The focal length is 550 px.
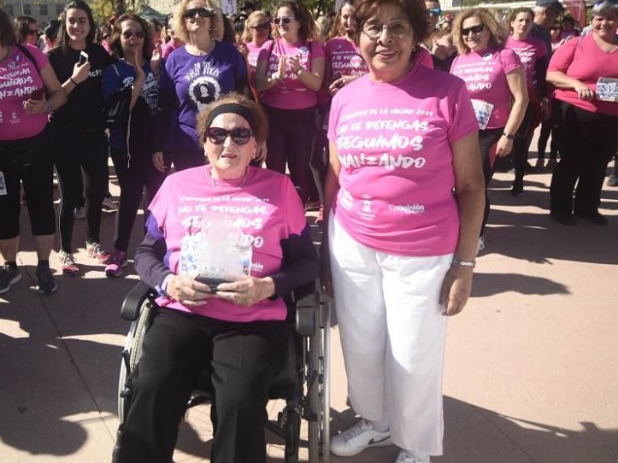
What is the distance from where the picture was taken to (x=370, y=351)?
7.39ft

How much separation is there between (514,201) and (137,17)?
4.35m

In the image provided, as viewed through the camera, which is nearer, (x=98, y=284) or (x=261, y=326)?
(x=261, y=326)

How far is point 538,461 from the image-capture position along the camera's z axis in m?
2.47

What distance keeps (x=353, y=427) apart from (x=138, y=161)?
270 cm

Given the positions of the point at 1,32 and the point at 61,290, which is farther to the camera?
the point at 61,290

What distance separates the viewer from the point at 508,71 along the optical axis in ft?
13.8

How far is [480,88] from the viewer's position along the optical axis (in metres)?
4.28

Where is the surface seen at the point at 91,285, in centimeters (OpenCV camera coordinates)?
(-164, 41, 405)

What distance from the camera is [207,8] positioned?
12.3ft

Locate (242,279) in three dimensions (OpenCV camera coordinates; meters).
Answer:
(-0.25, 0.18, 2.07)

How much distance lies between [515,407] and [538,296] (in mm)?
1403

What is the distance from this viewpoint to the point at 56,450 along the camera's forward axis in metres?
2.40

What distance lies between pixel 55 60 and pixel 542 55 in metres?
4.74

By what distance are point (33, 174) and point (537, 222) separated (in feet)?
15.0

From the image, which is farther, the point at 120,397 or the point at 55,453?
the point at 55,453

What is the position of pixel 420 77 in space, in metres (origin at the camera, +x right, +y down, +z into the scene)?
(0.39, -0.55, 1.97)

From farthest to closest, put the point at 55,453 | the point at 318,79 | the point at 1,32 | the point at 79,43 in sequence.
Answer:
the point at 318,79, the point at 79,43, the point at 1,32, the point at 55,453

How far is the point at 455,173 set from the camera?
1994 millimetres

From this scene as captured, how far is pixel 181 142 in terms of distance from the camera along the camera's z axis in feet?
12.7

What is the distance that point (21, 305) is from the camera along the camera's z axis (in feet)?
12.1

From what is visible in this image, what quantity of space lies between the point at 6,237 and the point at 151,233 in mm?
2026

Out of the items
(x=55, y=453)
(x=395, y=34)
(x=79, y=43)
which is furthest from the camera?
(x=79, y=43)
